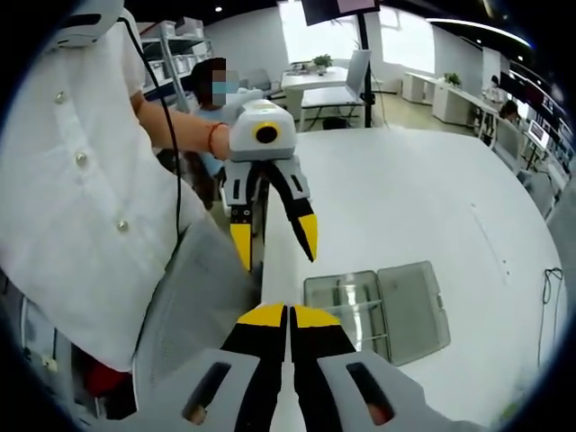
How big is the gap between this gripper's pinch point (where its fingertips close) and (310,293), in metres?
0.20

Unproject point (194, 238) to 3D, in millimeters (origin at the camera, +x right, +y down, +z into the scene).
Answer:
(-141, 28, 261)

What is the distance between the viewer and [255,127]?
0.17m

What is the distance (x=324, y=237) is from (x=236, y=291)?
20.5 centimetres

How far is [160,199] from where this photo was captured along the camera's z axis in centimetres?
20.0

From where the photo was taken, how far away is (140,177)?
171 mm

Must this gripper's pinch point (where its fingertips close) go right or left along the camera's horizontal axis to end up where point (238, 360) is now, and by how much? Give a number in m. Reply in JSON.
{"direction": "left", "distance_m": 0.022}

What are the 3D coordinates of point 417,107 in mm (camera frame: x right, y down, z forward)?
(2783, -2443, 2879)

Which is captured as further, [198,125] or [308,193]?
[198,125]

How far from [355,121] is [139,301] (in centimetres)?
248.0

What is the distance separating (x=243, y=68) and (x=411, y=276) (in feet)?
14.71

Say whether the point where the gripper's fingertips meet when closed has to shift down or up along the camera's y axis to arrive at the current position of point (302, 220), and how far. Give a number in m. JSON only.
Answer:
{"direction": "up", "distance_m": 0.062}

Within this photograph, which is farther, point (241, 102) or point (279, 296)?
point (279, 296)

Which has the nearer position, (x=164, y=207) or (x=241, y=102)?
(x=241, y=102)

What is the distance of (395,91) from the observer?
339.4 centimetres

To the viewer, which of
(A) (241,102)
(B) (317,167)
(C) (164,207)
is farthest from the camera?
(B) (317,167)

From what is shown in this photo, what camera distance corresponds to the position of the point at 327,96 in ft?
2.40

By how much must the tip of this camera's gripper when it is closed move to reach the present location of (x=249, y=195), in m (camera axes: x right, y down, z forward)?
(-0.048, -0.090, 0.087)

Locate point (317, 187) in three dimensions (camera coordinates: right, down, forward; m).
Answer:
(0.075, -0.086, 0.491)

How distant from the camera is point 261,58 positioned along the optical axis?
114.34 inches

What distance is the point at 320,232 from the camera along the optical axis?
1.302 feet

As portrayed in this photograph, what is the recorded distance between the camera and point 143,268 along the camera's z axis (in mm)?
165

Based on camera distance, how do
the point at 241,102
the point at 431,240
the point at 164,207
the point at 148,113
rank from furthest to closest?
the point at 431,240 → the point at 148,113 → the point at 164,207 → the point at 241,102

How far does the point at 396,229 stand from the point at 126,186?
0.47m

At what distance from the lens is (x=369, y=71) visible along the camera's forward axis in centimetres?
62.8

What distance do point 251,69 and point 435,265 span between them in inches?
174.17

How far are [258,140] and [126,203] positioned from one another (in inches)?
6.36
